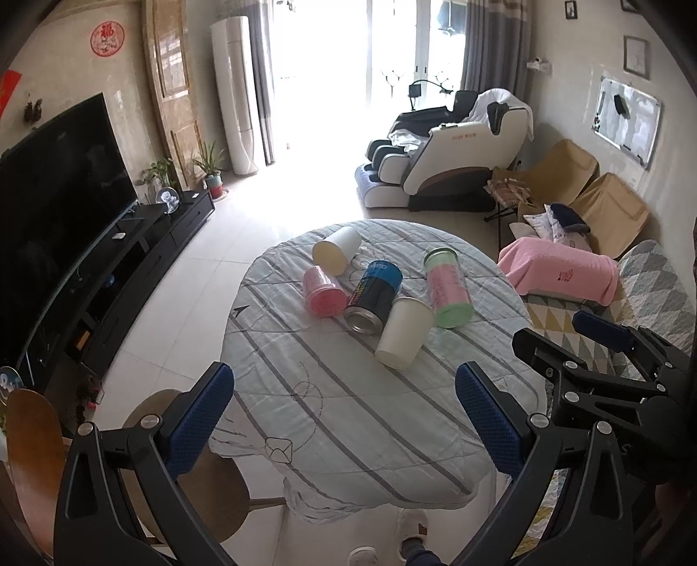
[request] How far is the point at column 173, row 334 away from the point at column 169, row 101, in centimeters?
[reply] 173.9 cm
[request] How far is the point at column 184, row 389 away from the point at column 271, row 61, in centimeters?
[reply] 289.7 cm
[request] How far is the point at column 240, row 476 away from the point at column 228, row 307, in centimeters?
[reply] 101.8 cm
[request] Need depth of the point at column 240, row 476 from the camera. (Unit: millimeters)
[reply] 465 mm
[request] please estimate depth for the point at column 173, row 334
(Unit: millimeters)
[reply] 1217 mm
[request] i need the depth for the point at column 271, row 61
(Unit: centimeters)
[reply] 191.7 cm
